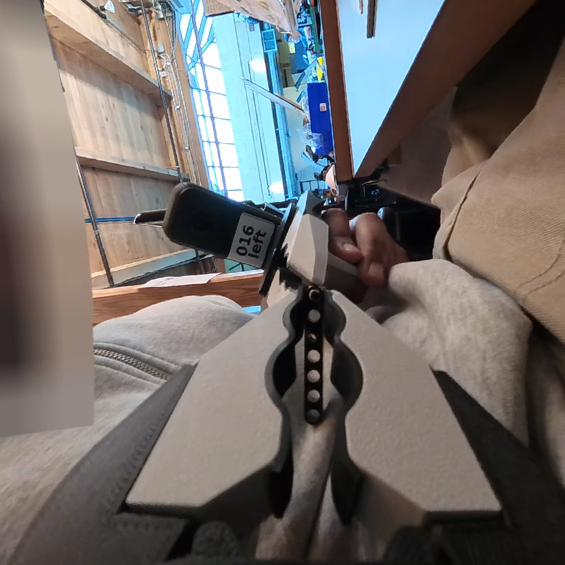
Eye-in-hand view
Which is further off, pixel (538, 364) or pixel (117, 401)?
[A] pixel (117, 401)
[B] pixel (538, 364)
[A] pixel (117, 401)
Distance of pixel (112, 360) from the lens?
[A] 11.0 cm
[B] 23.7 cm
[B] 23.7 cm
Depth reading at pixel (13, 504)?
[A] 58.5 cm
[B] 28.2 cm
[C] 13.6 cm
[C] 13.6 cm
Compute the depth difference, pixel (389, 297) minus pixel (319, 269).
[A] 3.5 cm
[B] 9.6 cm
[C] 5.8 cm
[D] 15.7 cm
[A] 3.5 cm
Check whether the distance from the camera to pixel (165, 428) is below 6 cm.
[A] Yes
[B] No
[B] No
